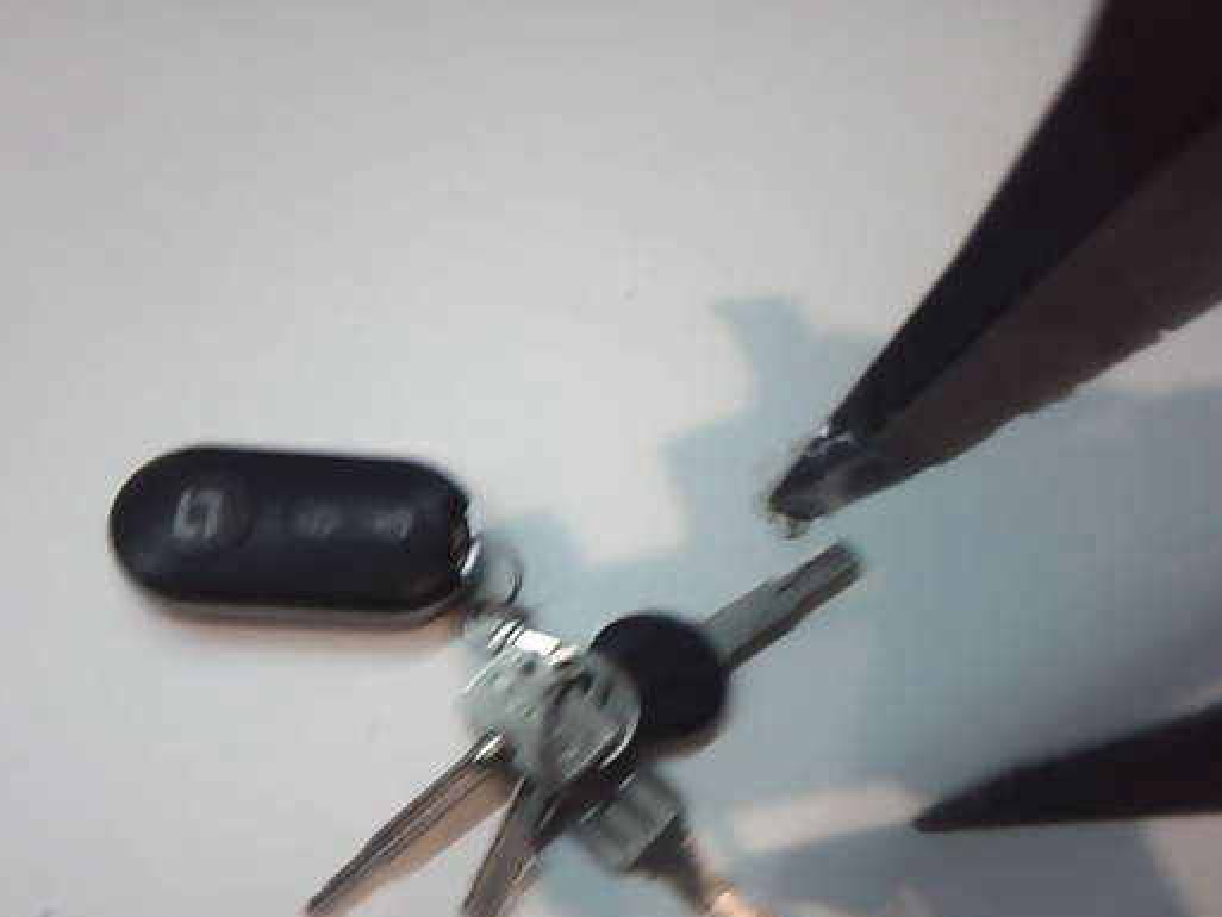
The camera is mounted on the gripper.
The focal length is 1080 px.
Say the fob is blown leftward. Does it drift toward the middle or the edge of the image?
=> The edge
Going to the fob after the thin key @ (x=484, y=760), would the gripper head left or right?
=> Left
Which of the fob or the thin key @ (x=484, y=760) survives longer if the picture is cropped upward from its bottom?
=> The fob
